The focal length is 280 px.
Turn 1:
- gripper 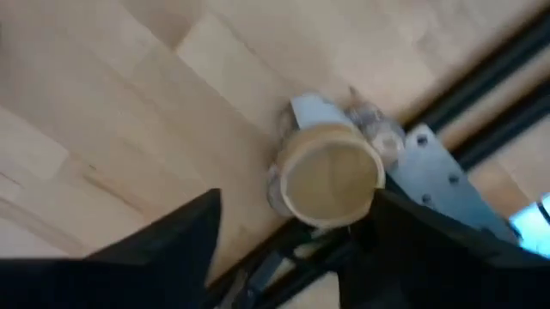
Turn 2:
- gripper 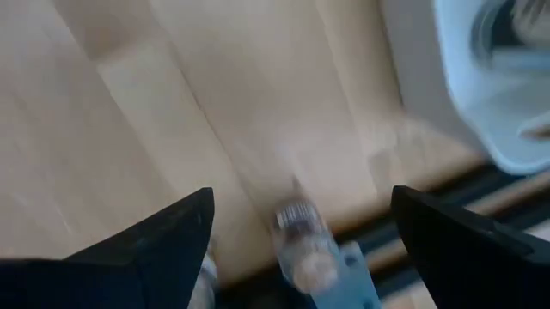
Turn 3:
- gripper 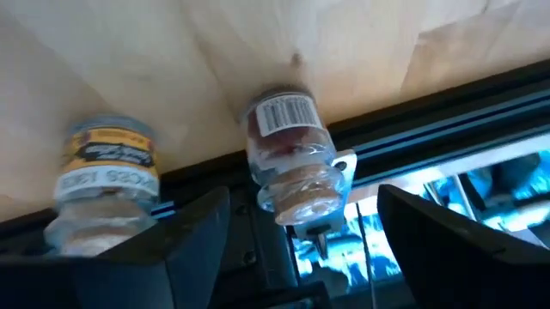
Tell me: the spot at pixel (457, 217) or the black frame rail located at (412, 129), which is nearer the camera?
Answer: spot at pixel (457, 217)
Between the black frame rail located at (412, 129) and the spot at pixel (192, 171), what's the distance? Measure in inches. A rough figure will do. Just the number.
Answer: 5
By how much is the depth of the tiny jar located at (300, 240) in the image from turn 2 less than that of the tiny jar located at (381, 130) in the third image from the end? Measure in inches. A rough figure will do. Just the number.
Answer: 1
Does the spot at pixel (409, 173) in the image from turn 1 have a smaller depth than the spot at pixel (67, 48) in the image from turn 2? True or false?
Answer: False.
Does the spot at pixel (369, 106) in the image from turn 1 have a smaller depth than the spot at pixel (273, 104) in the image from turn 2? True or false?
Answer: False.
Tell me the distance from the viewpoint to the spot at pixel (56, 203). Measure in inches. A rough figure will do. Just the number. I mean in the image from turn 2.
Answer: 7
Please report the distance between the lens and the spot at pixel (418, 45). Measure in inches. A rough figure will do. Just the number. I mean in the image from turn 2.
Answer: 6
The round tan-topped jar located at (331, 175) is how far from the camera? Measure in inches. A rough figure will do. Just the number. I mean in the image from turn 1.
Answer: 6
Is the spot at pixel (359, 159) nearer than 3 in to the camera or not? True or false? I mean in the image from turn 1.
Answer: False.
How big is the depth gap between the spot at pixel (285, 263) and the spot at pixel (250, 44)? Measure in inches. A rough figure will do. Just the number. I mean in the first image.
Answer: 3
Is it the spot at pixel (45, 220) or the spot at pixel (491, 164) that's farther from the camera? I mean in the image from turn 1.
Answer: spot at pixel (45, 220)
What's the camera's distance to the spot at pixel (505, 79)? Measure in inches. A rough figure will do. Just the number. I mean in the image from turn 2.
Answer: 7
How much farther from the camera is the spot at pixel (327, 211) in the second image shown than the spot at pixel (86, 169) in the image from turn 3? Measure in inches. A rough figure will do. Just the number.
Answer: 5
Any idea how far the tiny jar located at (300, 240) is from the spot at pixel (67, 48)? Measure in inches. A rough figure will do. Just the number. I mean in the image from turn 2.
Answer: 7
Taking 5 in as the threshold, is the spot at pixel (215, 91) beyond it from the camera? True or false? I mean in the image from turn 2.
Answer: True.
